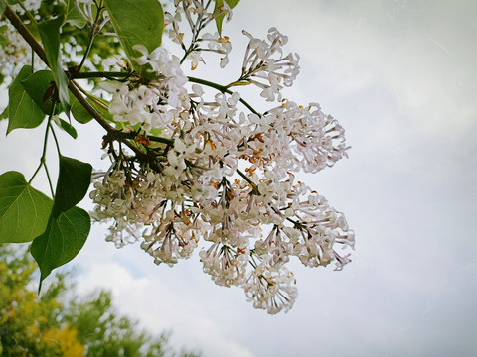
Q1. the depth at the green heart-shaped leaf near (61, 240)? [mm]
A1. 500 mm

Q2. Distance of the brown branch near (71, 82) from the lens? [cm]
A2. 44.4 cm

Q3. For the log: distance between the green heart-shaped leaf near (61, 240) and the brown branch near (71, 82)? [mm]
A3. 131 mm

